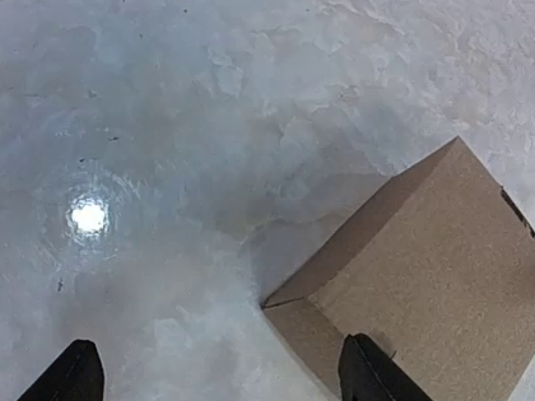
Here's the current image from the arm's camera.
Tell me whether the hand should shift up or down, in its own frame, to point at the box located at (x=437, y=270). down
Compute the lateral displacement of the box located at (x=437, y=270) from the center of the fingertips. right 0.088 m
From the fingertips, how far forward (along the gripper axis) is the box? 0.056 m
